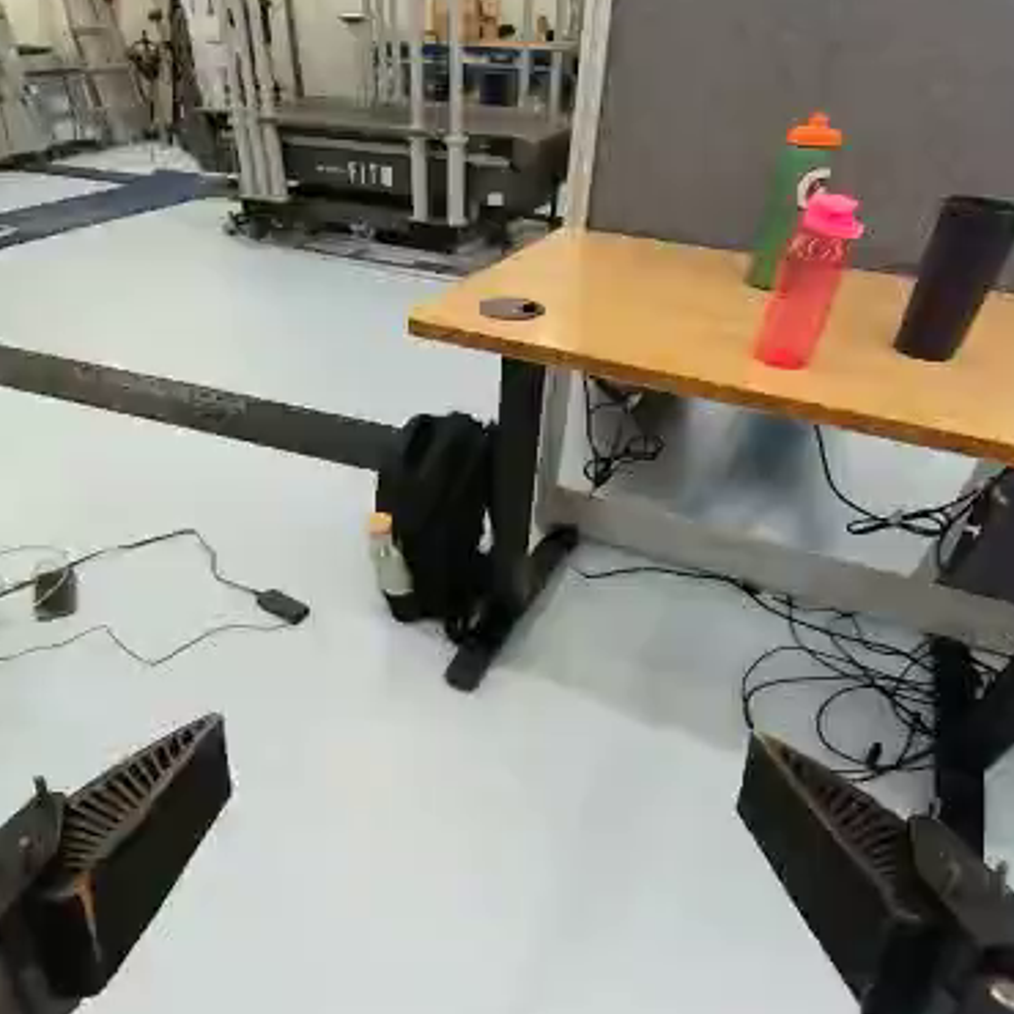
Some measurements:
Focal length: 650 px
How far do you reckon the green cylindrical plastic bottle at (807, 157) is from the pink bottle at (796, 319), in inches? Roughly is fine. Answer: Looks like 13 in.
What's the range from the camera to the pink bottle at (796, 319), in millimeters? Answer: It's about 741 mm away.
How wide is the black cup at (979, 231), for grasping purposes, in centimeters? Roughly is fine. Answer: Something like 8 cm.
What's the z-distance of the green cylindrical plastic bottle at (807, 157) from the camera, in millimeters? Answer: Approximately 887 mm.
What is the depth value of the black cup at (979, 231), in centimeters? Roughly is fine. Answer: Roughly 71 cm.
